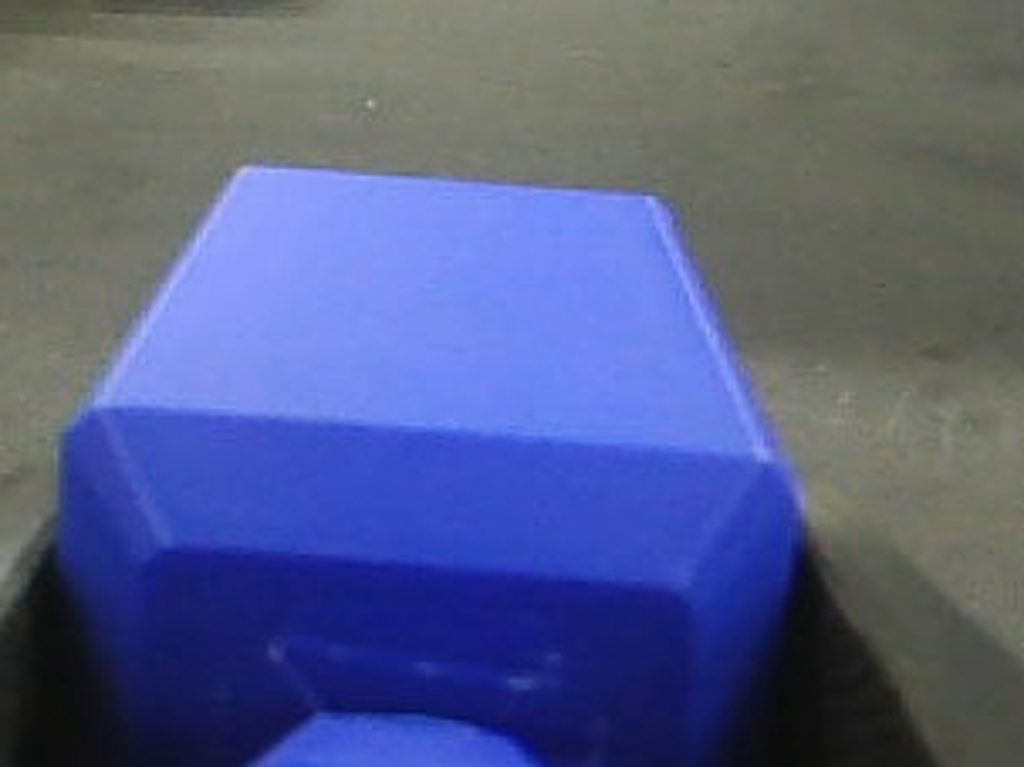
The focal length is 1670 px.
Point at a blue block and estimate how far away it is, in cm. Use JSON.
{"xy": [420, 451], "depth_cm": 9.8}
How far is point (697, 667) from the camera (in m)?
0.093
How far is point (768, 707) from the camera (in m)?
0.104
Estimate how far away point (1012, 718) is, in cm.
8.8
